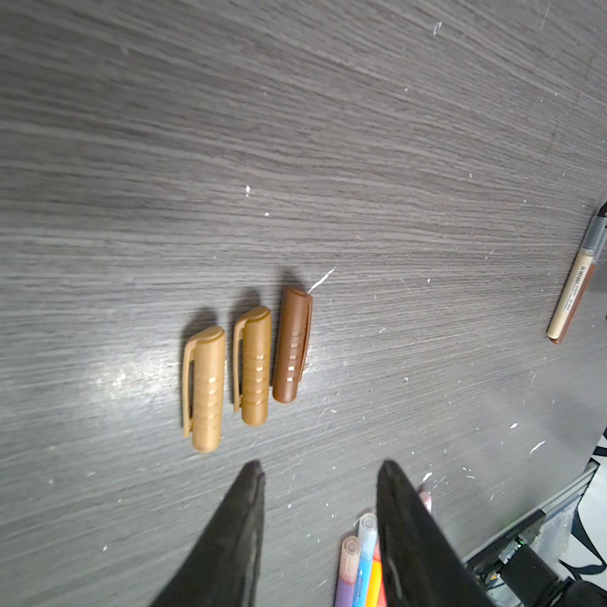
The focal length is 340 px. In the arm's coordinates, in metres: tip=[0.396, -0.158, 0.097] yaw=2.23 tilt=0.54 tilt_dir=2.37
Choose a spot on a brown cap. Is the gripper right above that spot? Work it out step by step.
Brown cap: pixel (253, 325)
Going straight down, the gripper lands at: (229, 352)
Error right in the image ≈ 0.010 m
Error up in the image ≈ 0.013 m
Image right, in the arm's axes = (cos(yaw), sin(yaw)) = (cos(2.23), sin(2.23)) = (-0.612, 0.790)
Image up, in the arm's axes = (-sin(yaw), cos(yaw)) = (-0.790, -0.612)
Move = error right × image right + error up × image up = 0.010 × (-0.612, 0.790) + 0.013 × (-0.790, -0.612) = (-0.016, 0.000) m
New position = tip + move = (0.396, -0.158) + (-0.016, 0.000) = (0.380, -0.158) m
Length of the move = √((-0.016)² + 0.000²) = 0.016 m
Lined up (within 0.02 m)? 0.016 < 0.02, so yes
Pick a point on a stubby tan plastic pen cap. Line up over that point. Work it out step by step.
Stubby tan plastic pen cap: pixel (203, 365)
Going straight down, the gripper lands at: (229, 352)
Error right in the image ≈ -0.013 m
Error up in the image ≈ 0.001 m
Image right, in the arm's axes = (cos(yaw), sin(yaw)) = (cos(2.23), sin(2.23)) = (-0.612, 0.790)
Image up, in the arm's axes = (-sin(yaw), cos(yaw)) = (-0.790, -0.612)
Move = error right × image right + error up × image up = -0.013 × (-0.612, 0.790) + 0.001 × (-0.790, -0.612) = (0.007, -0.011) m
New position = tip + move = (0.396, -0.158) + (0.007, -0.011) = (0.403, -0.169) m
Length of the move = √(0.007² + (-0.011)²) = 0.013 m
Lined up to begin with (within 0.02 m)? 0.013 < 0.02, so yes
